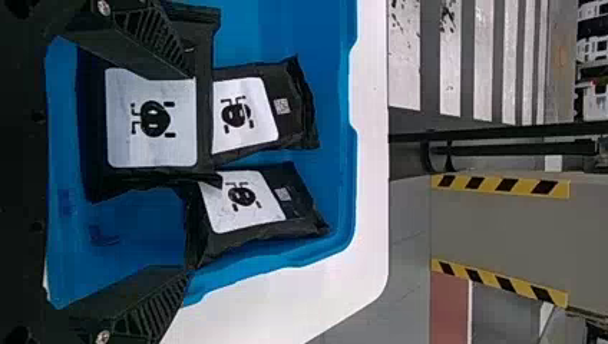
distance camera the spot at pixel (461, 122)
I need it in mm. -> I'd estimate 2701mm.
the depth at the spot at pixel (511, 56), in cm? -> Depth: 367cm.
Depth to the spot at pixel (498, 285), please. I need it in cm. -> Maybe 202cm.
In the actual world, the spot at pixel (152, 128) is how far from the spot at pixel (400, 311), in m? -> Approximately 2.22m.
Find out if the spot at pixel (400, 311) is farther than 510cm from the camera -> No.
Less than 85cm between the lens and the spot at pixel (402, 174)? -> No.
